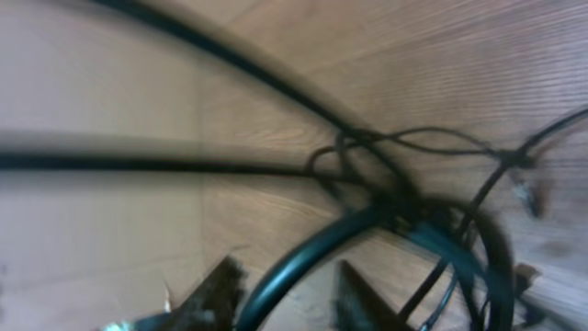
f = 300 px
1. Which of these two is further from the camera: the point at 77,71, the point at 517,145?
the point at 77,71
2. Can you tell how far the point at 498,97 is from the camera? (in cm)
26.3 centimeters
3. how far is the point at 57,276 from the point at 132,59 in real life
(in cm)
54.7 centimeters
